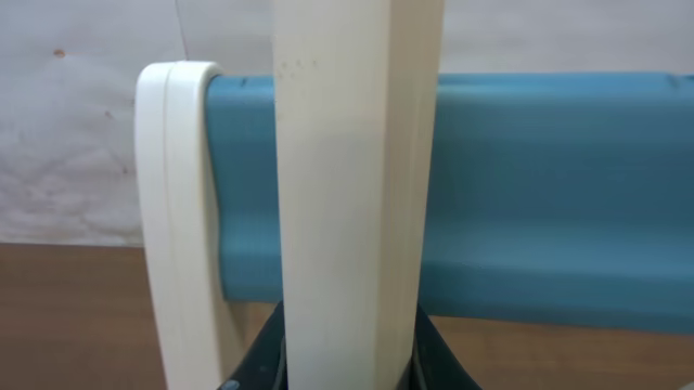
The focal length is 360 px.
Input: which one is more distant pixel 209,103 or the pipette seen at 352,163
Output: Pixel 209,103 is further away.
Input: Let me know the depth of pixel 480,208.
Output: Around 9.4 centimetres.
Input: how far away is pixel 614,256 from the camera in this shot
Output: Estimated at 9.4 centimetres.
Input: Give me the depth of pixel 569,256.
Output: Somewhere near 9.5 centimetres.
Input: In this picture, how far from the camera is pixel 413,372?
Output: It's roughly 7.4 centimetres from the lens.
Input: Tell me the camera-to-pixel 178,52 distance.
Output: Looks like 36.5 centimetres.
